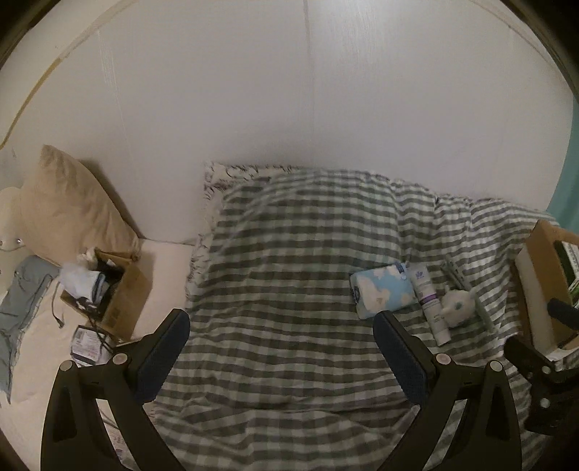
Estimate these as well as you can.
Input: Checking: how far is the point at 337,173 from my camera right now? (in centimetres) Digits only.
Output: 29.2
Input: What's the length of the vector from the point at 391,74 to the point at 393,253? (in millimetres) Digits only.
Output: 255
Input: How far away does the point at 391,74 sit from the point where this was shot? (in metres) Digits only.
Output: 0.217
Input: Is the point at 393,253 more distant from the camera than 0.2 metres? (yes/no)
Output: yes
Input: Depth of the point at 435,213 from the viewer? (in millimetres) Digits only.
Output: 280
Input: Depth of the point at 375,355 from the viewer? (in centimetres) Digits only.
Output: 19.9
